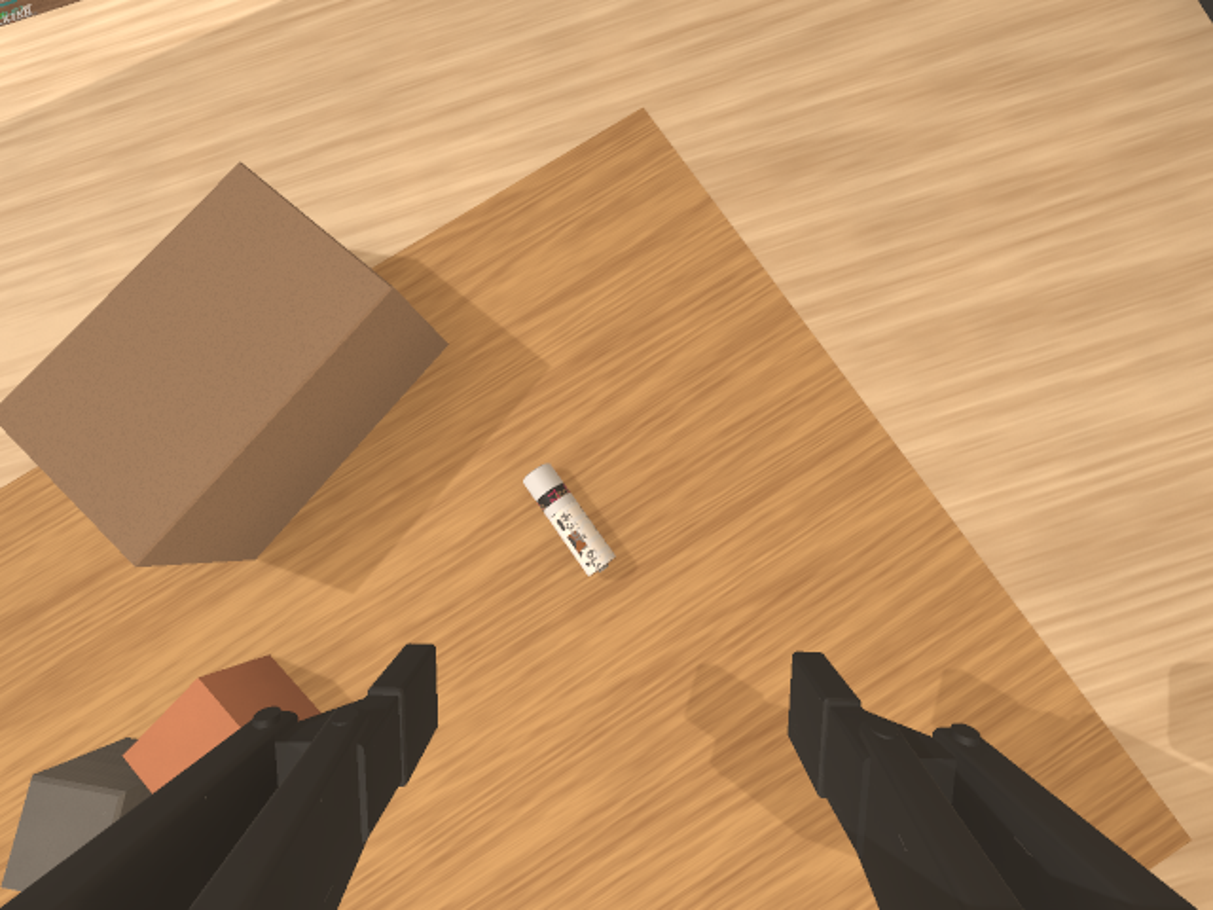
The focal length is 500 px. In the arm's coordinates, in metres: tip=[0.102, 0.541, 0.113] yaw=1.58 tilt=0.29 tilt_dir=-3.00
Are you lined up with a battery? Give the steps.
Battery: at (569, 518)
Spot straight below the gripper: (620, 627)
Offset right in the picture ~ -0.023 m
Offset up in the picture ~ 0.046 m
Picture right, in the arm's axes = (cos(yaw), sin(yaw)) = (cos(1.58), sin(1.58)) = (-0.009, 1.000)
Picture up, in the arm's axes = (-sin(yaw), cos(yaw)) = (-1.000, -0.009)
Move = offset right * picture right + offset up * picture up = -0.023 * (-0.009, 1.000) + 0.046 * (-1.000, -0.009) = (-0.046, -0.023) m
Target = tip + move = (0.102, 0.541) + (-0.046, -0.023) = (0.056, 0.518) m
Distance to move = sqrt((-0.046)**2 + (-0.023)**2) = 0.051 m
Lined up (within 0.02 m)? 0.051 >= 0.02, so no
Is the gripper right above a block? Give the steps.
Block: at (213, 717)
Spot straight below the gripper: (620, 627)
Offset right in the picture ~ -0.147 m
Offset up in the picture ~ -0.029 m
Picture right, in the arm's axes = (cos(yaw), sin(yaw)) = (cos(1.58), sin(1.58)) = (-0.009, 1.000)
Picture up, in the arm's axes = (-sin(yaw), cos(yaw)) = (-1.000, -0.009)
Move = offset right * picture right + offset up * picture up = -0.147 * (-0.009, 1.000) + (-0.029) * (-1.000, -0.009) = (0.030, -0.147) m
Target = tip + move = (0.102, 0.541) + (0.030, -0.147) = (0.132, 0.394) m
Distance to move = sqrt(0.030**2 + (-0.147)**2) = 0.150 m
Lined up (within 0.02 m)? 0.150 >= 0.02, so no
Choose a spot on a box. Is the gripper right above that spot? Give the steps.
Box: at (220, 382)
Spot straight below the gripper: (620, 627)
Offset right in the picture ~ -0.145 m
Offset up in the picture ~ 0.091 m
Picture right, in the arm's axes = (cos(yaw), sin(yaw)) = (cos(1.58), sin(1.58)) = (-0.009, 1.000)
Picture up, in the arm's axes = (-sin(yaw), cos(yaw)) = (-1.000, -0.009)
Move = offset right * picture right + offset up * picture up = -0.145 * (-0.009, 1.000) + 0.091 * (-1.000, -0.009) = (-0.090, -0.146) m
Target = tip + move = (0.102, 0.541) + (-0.090, -0.146) = (0.012, 0.395) m
Distance to move = sqrt((-0.090)**2 + (-0.146)**2) = 0.172 m
Lined up (within 0.02 m)? 0.172 >= 0.02, so no
